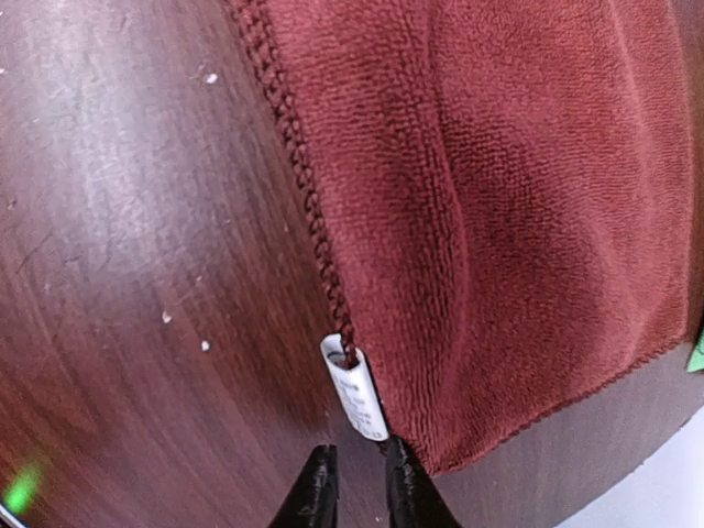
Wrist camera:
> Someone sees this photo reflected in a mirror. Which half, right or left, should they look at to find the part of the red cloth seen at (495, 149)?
left
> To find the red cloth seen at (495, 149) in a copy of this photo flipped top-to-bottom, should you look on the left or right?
right
